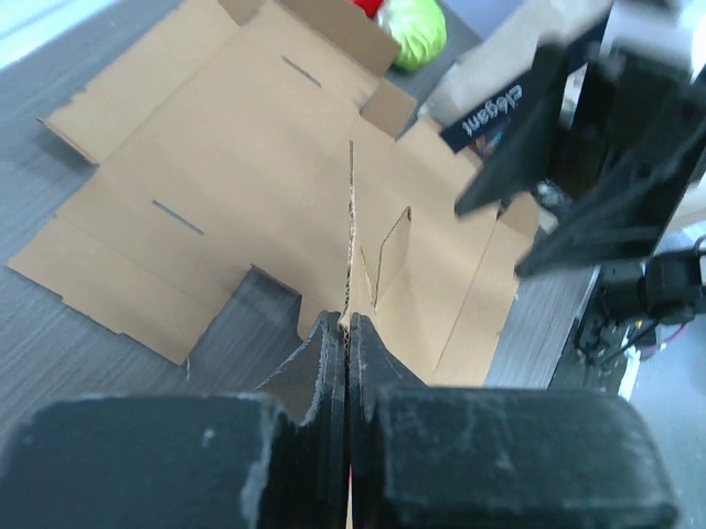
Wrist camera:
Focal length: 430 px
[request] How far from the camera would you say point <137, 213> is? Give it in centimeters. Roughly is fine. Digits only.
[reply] 43
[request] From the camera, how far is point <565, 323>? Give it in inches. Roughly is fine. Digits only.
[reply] 24
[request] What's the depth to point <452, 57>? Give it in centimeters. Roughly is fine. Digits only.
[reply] 67
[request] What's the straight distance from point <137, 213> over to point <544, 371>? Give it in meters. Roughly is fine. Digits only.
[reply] 0.53
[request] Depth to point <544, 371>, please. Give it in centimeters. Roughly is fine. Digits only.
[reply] 57
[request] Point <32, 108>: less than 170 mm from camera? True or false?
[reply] false
